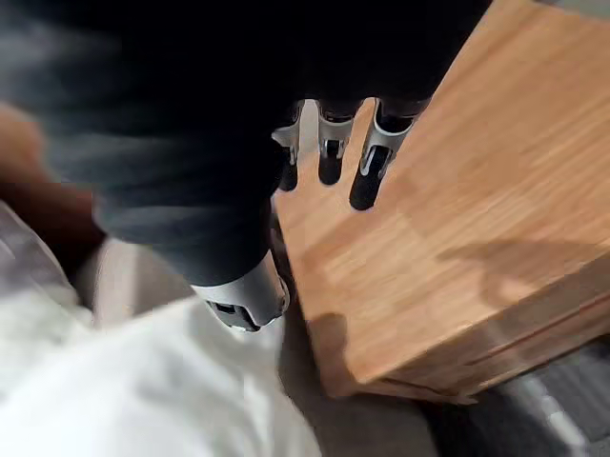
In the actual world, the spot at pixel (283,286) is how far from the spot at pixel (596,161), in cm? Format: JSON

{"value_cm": 33.3}

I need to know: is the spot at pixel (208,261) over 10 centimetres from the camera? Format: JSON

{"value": false}

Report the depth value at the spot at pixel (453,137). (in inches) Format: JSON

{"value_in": 14.4}

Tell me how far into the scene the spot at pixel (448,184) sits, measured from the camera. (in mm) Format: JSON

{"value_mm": 343}

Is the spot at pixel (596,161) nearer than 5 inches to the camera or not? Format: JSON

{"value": false}

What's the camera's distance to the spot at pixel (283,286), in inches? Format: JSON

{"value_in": 4.3}

